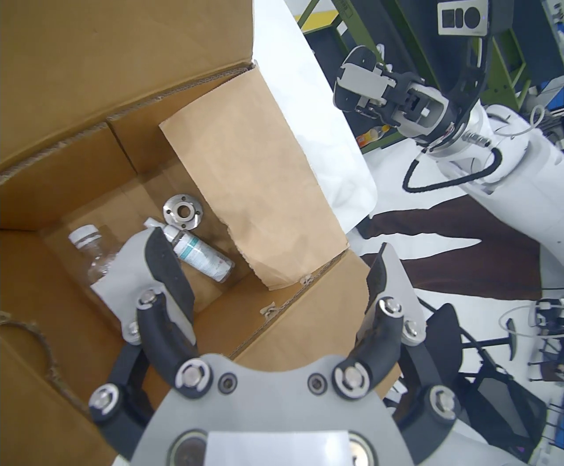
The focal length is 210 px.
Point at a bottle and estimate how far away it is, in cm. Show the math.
Pixel: (188, 246)
Edges: (146, 220), (228, 274)
Size in pixels = √((228 − 146)² + (274 − 220)²) = 98 px
True size ≈ 14.2 cm
Distance = focal length × true size / size in pixels = 210 × 14.2 / 98 = 30.4 cm
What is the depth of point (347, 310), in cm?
22.8
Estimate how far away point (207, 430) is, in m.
0.048
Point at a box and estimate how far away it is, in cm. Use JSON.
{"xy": [93, 77], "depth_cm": 14.0}
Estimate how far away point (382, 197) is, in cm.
137.8
